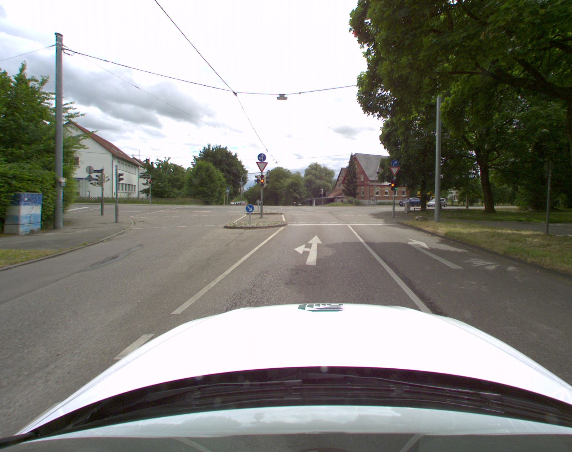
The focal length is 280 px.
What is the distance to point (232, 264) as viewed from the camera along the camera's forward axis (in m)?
6.52

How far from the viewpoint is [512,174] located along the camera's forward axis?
70.3 ft

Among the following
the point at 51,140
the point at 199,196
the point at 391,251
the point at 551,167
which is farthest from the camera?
the point at 199,196

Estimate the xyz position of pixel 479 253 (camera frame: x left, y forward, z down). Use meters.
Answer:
(-5.64, 7.53, 0.79)

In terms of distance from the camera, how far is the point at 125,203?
37.9 metres

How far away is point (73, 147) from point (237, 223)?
9.91 m

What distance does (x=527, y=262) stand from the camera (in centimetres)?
596

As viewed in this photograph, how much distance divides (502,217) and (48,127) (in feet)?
85.8

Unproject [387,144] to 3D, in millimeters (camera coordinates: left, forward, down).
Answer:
(-10372, 26391, -8097)

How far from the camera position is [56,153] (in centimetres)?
1419

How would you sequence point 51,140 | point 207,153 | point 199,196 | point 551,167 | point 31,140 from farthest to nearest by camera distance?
point 207,153, point 199,196, point 51,140, point 31,140, point 551,167

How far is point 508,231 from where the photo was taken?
10131mm

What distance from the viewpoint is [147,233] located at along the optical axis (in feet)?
42.6

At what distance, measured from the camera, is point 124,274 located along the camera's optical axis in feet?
20.2

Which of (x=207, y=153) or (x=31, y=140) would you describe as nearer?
(x=31, y=140)

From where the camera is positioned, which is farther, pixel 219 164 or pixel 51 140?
pixel 219 164

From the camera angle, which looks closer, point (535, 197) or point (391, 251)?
point (391, 251)

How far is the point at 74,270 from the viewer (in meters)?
6.51

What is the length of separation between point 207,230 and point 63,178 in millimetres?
7666

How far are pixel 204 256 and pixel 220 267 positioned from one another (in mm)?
1432

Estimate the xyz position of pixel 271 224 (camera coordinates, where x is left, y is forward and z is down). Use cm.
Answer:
(67, 1448, -14)

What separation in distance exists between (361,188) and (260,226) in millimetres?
44098

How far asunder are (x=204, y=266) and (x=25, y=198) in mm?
10354
